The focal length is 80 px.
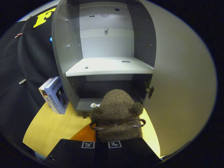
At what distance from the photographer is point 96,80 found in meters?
0.592

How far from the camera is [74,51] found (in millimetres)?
336

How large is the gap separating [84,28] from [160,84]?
53.5 cm

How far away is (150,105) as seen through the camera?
0.300 metres

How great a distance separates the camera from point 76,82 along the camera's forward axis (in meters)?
0.368

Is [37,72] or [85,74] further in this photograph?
[37,72]

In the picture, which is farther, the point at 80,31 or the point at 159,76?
the point at 80,31

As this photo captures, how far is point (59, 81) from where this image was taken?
1.441 feet

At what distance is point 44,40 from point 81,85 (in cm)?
63.5

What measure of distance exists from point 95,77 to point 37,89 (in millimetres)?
742

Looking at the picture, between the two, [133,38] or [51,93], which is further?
[133,38]

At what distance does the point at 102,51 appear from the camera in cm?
47.6

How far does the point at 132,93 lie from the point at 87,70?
0.308m

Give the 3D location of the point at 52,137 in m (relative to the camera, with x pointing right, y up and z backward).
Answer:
(-0.320, -0.345, -0.246)

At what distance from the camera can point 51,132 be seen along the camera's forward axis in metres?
0.278

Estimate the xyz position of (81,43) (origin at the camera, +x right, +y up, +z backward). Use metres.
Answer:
(-0.186, 0.301, -0.428)

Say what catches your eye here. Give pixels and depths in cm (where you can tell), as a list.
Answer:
- yellow wooden table [51, 128]: 30.3 cm
- fuzzy brown shoe [117, 113]: 12.0 cm
- shoe cabinet [104, 67]: 28.3 cm
- small white crumpled scrap [95, 105]
- cabinet door [183, 79]

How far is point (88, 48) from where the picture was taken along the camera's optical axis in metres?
0.455
